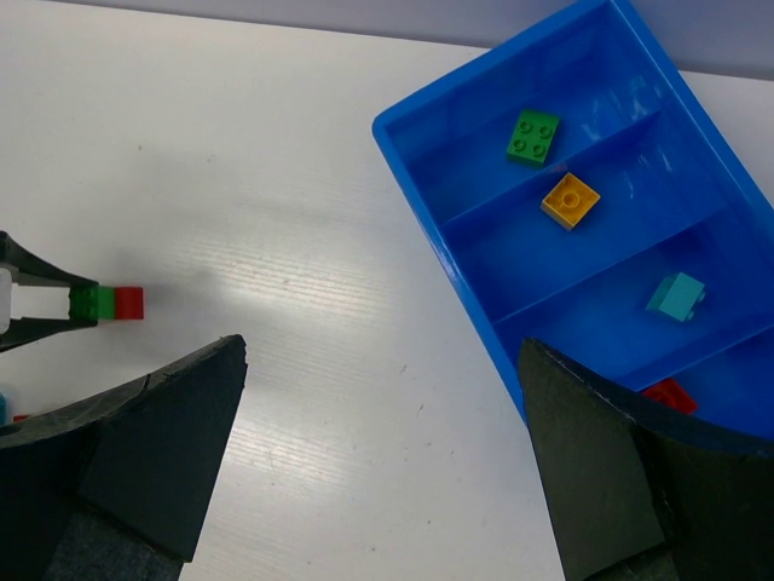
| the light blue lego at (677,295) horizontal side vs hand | right |
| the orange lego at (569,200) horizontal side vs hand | right |
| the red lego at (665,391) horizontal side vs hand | right |
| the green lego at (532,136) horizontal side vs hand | right |
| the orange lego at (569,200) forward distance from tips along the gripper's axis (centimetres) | 21.9 |
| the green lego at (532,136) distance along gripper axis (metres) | 0.264 |
